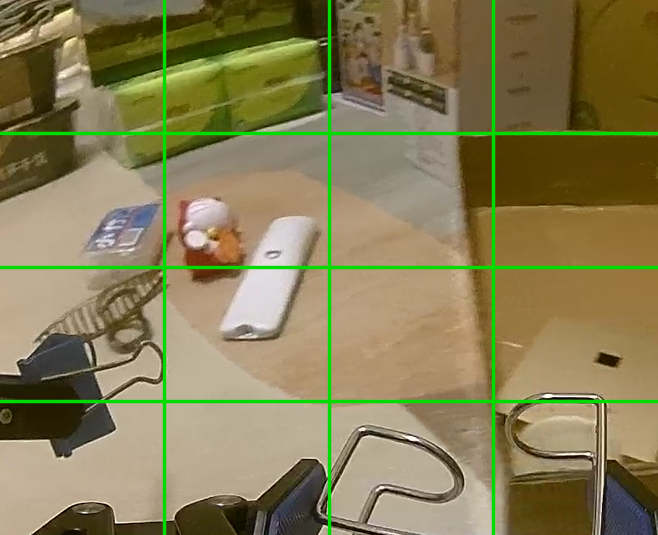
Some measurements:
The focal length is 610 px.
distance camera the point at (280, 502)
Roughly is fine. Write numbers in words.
Four inches.
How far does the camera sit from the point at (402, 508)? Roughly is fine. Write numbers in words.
Ten inches.
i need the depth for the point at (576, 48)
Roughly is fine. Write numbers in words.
Twenty inches.
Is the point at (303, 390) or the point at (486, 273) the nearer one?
The point at (303, 390).
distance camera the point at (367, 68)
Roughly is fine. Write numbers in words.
Thirty inches.
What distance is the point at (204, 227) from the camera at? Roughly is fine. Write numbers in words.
Eighteen inches.
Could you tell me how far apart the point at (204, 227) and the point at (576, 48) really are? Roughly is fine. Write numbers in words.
Fourteen inches.
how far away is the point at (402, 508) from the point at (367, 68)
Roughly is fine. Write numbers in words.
Twenty-four inches.
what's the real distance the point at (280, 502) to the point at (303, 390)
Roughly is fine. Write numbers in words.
Nine inches.
